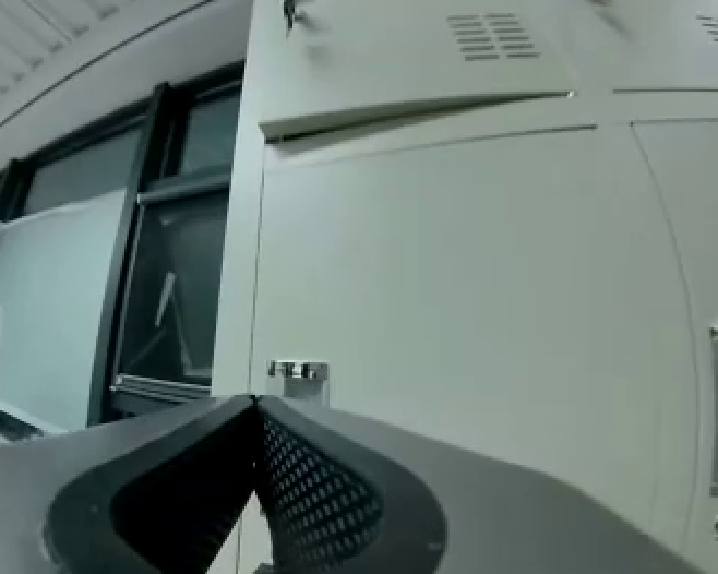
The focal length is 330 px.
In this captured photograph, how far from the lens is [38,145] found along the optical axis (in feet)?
4.879

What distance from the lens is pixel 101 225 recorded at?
4.135ft

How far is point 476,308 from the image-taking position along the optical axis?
205 mm

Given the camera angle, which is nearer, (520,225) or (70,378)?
(520,225)

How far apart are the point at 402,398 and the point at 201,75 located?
1779 millimetres

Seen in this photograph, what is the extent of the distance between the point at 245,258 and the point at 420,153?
0.151m

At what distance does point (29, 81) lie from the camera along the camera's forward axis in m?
1.167

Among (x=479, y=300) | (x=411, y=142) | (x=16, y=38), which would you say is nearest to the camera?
(x=479, y=300)

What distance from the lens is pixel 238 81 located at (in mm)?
1368

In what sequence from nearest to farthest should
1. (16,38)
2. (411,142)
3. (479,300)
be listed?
1. (479,300)
2. (411,142)
3. (16,38)

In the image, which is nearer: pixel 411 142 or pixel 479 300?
pixel 479 300

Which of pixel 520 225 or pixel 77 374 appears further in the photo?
pixel 77 374

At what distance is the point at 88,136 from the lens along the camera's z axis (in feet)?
4.854

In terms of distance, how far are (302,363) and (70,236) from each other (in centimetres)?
183.5

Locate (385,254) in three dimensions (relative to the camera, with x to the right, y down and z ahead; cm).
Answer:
(1.8, -2.1, 22.1)

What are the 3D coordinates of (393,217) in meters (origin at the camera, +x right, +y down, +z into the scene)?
(0.025, -0.047, 0.226)

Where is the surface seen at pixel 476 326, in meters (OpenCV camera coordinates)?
(0.071, 0.024, 0.203)

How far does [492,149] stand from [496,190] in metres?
0.033

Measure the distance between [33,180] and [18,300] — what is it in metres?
1.088

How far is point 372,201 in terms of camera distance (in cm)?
23.1

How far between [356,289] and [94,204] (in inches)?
70.22

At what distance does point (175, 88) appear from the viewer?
1351 mm

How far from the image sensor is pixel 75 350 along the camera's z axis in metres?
1.124
